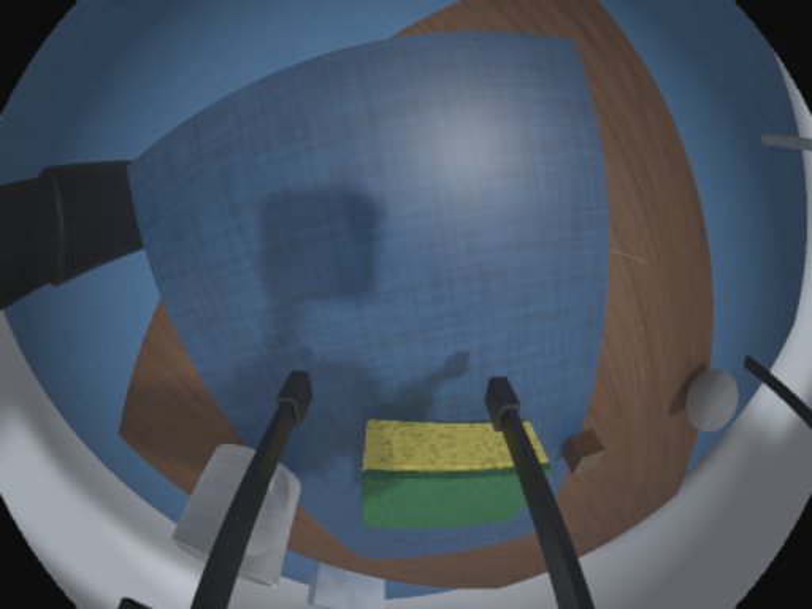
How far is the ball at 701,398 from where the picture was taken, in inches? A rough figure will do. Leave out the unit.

5

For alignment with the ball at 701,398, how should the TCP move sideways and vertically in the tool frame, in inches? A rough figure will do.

right 10; down 2

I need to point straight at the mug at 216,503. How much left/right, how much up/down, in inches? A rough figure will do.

left 4; down 3

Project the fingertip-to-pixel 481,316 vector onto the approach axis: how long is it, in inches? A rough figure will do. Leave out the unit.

1

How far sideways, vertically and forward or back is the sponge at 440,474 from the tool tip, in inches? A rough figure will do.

right 1; down 2; back 0

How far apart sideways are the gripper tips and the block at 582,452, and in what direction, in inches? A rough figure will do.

right 5

